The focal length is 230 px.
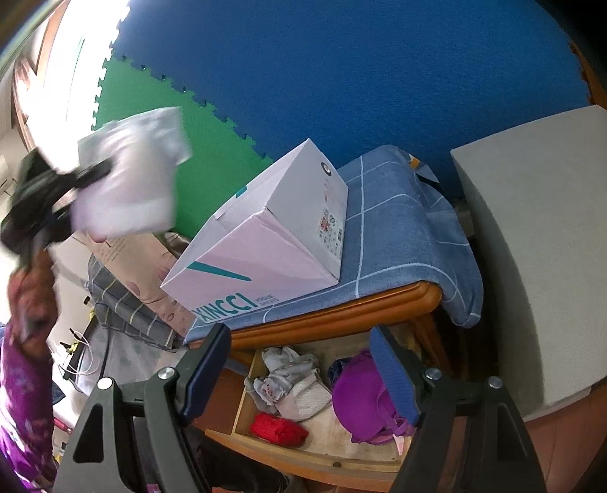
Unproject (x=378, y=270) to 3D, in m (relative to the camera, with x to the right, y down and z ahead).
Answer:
(0.077, 0.008, 0.218)

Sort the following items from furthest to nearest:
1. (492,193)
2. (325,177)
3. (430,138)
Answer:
(430,138) > (325,177) > (492,193)

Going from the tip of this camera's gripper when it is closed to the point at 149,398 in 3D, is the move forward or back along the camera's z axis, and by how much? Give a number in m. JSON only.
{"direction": "back", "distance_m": 0.071}

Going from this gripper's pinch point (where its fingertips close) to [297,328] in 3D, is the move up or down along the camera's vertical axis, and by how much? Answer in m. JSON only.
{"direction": "down", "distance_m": 0.039}

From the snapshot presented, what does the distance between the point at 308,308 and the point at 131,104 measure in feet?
2.541

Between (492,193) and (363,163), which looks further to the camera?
(363,163)

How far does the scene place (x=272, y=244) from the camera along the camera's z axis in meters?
0.225

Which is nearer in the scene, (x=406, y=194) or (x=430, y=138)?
(x=406, y=194)

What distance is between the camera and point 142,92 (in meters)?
0.419

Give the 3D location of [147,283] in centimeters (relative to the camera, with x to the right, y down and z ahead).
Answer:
(-60.8, 8.5, 79.0)

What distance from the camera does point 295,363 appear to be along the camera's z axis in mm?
440

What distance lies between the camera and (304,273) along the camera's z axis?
0.805 feet

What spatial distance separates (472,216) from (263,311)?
1.402 ft

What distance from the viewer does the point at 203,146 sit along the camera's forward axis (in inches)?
22.85

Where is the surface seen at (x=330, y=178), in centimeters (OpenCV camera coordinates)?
(4.8, -13.1, 34.5)

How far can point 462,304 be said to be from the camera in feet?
0.712

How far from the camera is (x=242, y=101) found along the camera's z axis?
45.7 cm

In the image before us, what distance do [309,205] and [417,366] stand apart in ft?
0.700

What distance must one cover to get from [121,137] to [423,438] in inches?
13.85

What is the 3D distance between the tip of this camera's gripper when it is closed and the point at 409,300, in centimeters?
11.3

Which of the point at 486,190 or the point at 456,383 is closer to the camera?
the point at 456,383

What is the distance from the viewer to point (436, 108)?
35.6 cm

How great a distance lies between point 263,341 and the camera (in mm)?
297

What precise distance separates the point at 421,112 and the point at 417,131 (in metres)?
0.049

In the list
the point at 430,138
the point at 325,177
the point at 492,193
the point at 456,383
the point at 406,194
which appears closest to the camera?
the point at 456,383

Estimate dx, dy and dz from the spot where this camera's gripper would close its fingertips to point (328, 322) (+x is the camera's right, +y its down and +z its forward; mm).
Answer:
(29, 27, 108)

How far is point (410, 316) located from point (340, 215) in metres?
0.176
